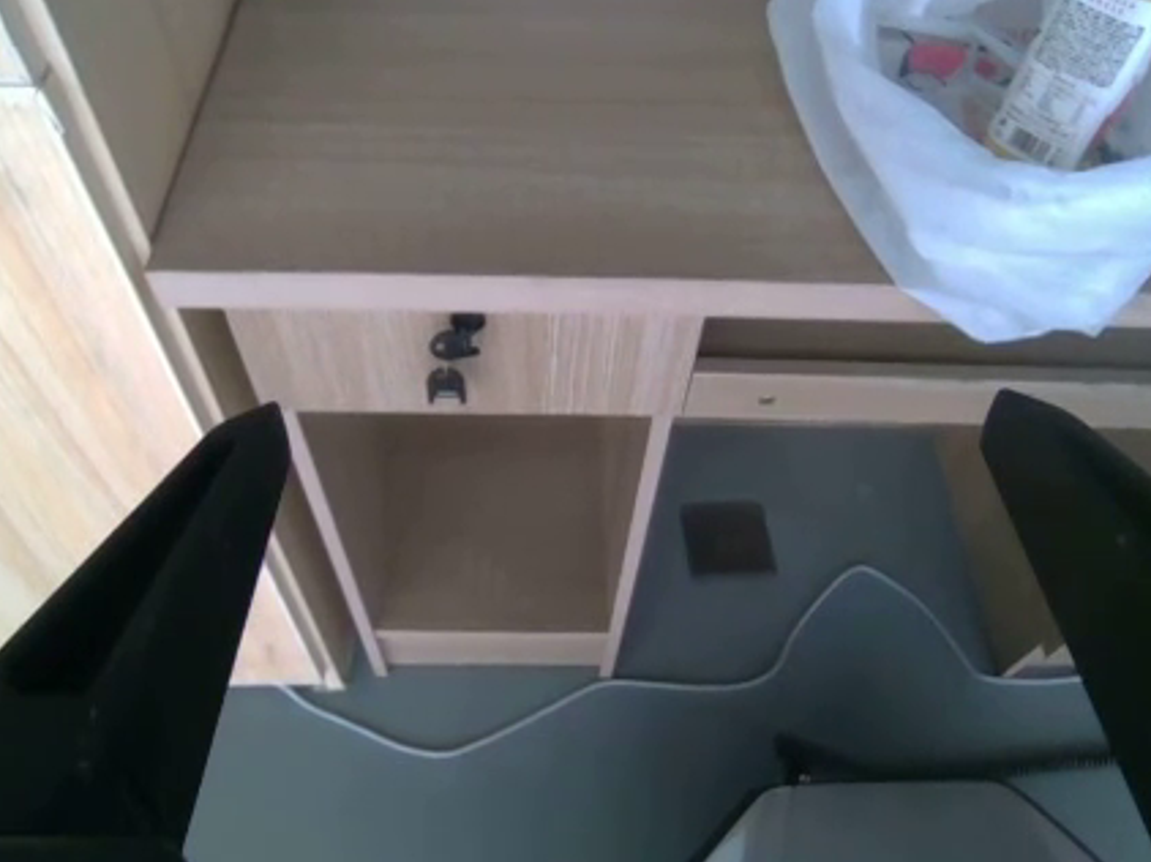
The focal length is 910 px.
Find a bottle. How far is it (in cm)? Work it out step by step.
Location: (1122, 4)
Edge pixels: (1045, 20), (1139, 79)
Size in the image = sqrt((1139 - 1045)**2 + (79 - 20)**2) = 111 px
Physical size ~ 6.3 cm
Distance = focal length * physical size / size in the image = 910 * 6.3 / 111 = 51.6 cm
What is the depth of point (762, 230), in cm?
54.2
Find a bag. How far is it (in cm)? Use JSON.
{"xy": [1024, 246], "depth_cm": 46.2}
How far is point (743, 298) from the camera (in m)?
0.525
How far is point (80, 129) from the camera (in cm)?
44.5
